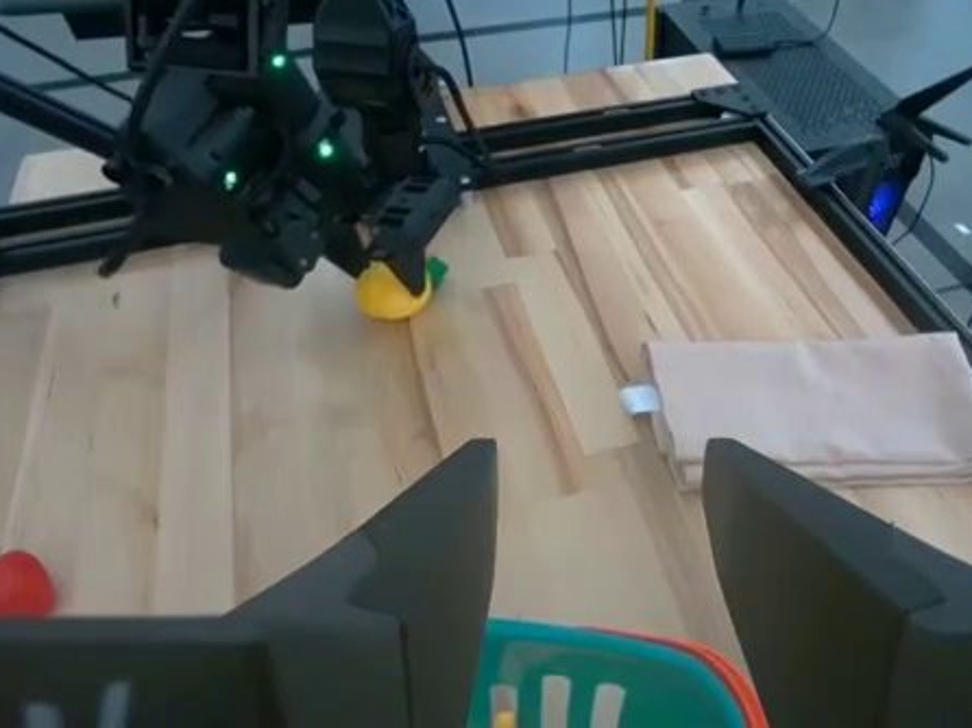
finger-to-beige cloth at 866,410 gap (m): 0.44
